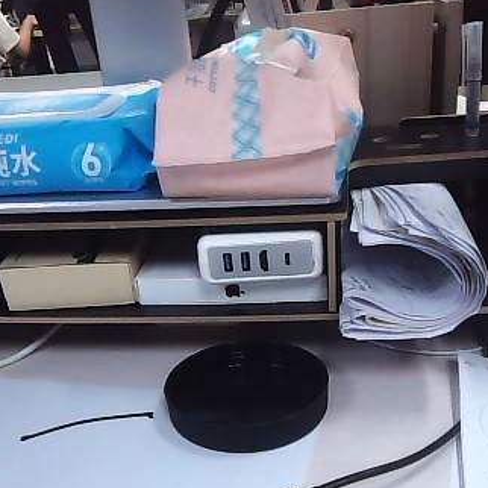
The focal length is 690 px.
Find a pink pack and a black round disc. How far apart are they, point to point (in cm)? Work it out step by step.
Pink pack: at (259, 114), depth ≈ 39.8 cm
Black round disc: at (246, 396), depth ≈ 41.7 cm
Difference in the image plane ≈ 16.4 cm
Depth difference = 41.7 − 39.8 = 1.9 cm
Distance = √(difference in the image plane² + depth difference²) = √(16.4² + 1.9²) = 16.5 cm
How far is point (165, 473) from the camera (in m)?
0.38
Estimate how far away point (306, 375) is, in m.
0.42
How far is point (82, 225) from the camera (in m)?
0.43
